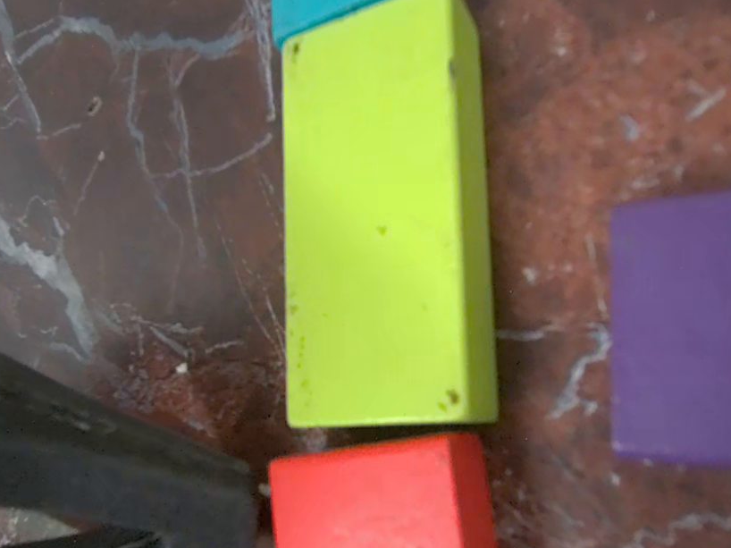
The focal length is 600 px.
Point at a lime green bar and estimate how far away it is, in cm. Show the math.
Pixel: (387, 234)
Endpoints: (380, 3), (393, 424)
Size in the image = sqrt((393 - 380)^2 + (424 - 3)^2) = 421 px
True size ≈ 5.9 cm
Depth = focal length * true size / size in the image = 600 * 5.9 / 421 = 8.4 cm
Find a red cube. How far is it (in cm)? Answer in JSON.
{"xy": [381, 514], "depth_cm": 8.4}
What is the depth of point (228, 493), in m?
0.10
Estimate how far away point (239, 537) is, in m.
0.10
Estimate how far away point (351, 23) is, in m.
0.09
